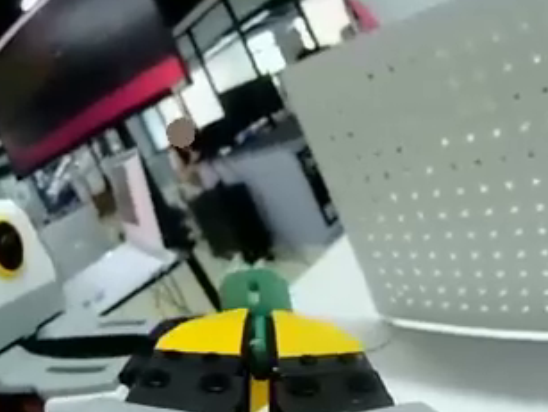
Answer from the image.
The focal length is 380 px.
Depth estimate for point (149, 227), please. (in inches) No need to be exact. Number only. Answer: 33
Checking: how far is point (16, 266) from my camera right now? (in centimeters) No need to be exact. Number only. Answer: 14
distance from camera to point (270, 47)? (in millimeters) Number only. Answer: 4346
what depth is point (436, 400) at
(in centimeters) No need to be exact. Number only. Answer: 35
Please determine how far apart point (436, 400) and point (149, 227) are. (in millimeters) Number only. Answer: 684
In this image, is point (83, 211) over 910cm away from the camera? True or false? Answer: False.
